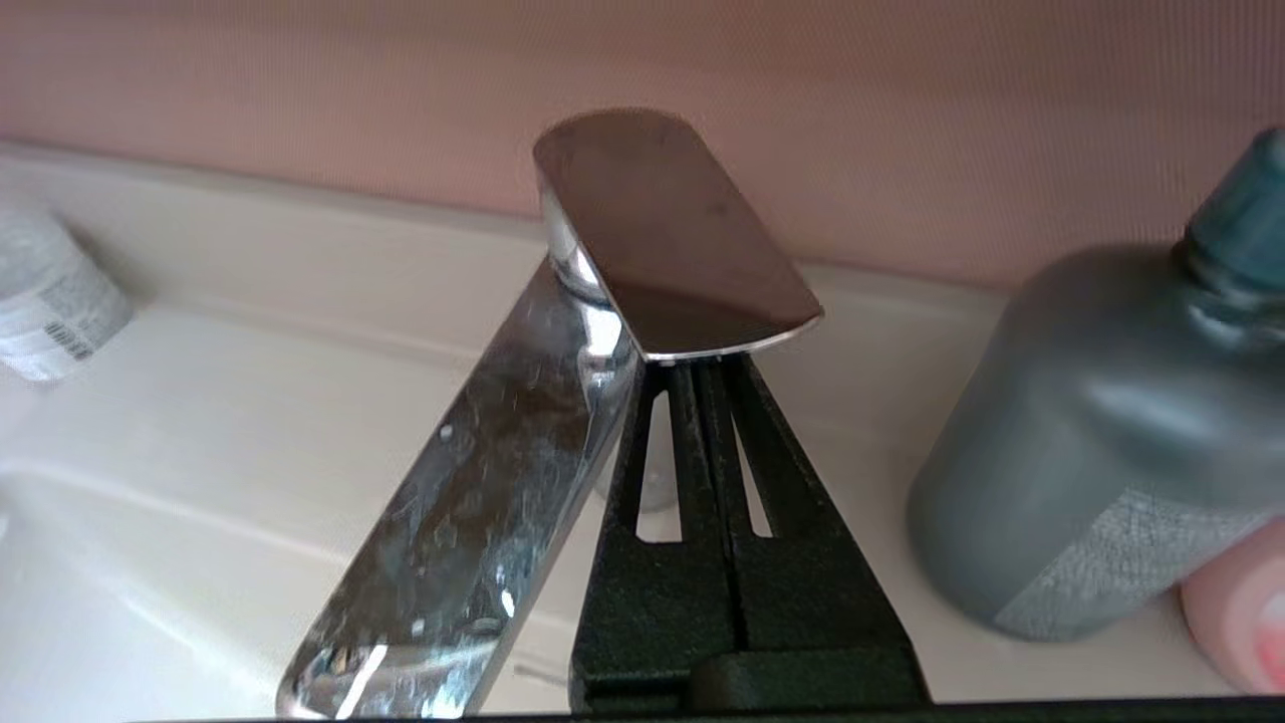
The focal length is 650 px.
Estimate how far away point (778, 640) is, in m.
0.068
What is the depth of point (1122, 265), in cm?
15.3
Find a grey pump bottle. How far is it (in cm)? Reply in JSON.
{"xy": [1104, 470], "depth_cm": 14.5}
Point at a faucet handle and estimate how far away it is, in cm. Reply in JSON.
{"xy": [663, 249], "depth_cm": 12.7}
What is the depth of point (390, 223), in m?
0.275
